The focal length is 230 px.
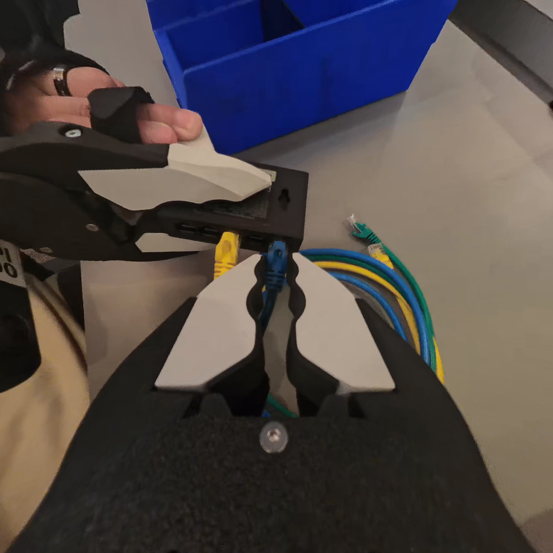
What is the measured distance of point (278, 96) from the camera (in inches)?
9.58

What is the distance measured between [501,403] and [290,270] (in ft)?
0.697

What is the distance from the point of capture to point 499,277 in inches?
8.58

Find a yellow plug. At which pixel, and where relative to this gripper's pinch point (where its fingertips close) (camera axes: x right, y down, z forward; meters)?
(225, 251), offset (-0.028, -0.005, -0.008)

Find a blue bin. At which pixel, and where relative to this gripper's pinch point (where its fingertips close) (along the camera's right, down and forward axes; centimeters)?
(299, 90), offset (2.5, -18.8, 10.3)

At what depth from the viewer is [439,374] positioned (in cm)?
17.8

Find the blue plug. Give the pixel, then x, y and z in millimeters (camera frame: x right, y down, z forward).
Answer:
(276, 269), at (0, -4, 134)

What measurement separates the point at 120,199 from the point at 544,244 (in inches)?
14.08

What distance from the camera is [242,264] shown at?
11.7 centimetres

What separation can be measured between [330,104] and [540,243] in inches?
10.43

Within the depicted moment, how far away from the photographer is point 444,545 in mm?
37

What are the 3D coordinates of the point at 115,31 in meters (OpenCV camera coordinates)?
(-0.286, -0.434, 0.412)

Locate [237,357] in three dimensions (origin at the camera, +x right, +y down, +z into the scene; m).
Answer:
(-0.012, 0.025, 0.070)

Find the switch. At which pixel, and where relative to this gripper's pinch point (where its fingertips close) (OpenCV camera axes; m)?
(287, 185), offset (0.008, -0.049, 0.007)

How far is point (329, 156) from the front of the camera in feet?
0.924

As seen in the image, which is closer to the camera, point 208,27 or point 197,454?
point 197,454

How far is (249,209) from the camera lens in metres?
0.139

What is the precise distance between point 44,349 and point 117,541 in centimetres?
31.3

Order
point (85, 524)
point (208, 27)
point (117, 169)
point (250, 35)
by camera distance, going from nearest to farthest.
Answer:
point (85, 524) → point (117, 169) → point (208, 27) → point (250, 35)

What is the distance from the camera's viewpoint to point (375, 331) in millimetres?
80

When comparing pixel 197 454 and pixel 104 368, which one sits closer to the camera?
pixel 197 454
